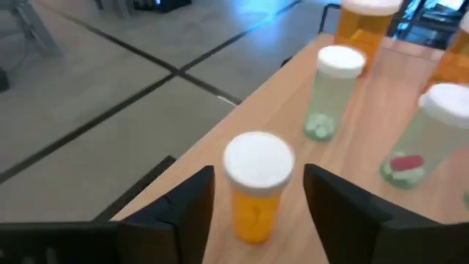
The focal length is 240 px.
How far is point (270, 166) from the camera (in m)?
0.08
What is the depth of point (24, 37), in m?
2.25
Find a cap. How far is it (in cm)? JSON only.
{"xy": [443, 103], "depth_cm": 10.9}
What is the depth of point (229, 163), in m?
0.09
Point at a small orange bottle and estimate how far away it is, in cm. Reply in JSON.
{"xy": [258, 156], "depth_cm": 8.7}
